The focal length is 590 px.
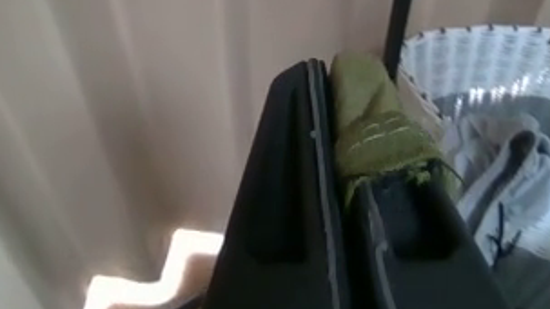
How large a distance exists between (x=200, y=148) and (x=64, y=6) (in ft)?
1.210

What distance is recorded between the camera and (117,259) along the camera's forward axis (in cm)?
104.6

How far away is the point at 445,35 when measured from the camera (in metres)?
0.927

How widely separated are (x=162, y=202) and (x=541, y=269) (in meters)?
0.607

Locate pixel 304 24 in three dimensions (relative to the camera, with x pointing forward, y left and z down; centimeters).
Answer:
(89.6, -4.4, -19.9)

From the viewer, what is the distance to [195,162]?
0.986 metres

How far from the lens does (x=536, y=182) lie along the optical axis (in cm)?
70.2

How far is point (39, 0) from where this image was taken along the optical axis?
0.601 metres

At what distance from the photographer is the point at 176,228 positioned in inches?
44.36

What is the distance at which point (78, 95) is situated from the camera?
0.718 m

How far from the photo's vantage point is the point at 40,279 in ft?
2.927

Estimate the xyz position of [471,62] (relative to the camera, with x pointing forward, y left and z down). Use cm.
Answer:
(97.2, -32.4, -15.3)

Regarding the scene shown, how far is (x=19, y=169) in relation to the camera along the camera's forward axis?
81.2cm

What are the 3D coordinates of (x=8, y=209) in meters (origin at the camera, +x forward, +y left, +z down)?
(0.788, 0.349, 0.071)

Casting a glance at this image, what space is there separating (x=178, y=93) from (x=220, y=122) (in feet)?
0.269
